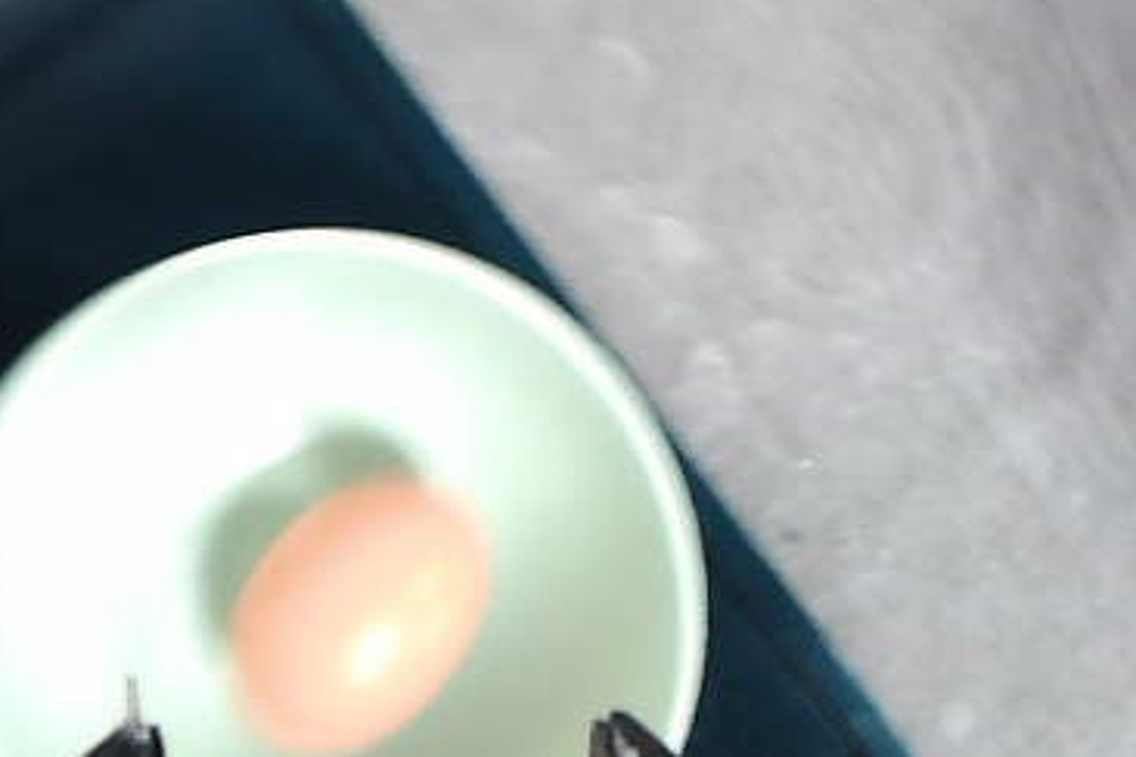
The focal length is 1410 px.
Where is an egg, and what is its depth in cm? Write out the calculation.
Location: (361, 609)
Edges: (253, 720), (464, 510)
Size in pixels = √((464 − 253)² + (720 − 510)²) = 298 px
Real size ≈ 6.2 cm
Distance from the camera = focal length × real size ÷ size in pixels = 1410 × 6.2 ÷ 298 = 29.3 cm
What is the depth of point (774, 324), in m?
0.340
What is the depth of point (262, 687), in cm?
29.7
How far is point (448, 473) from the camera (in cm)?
29.8
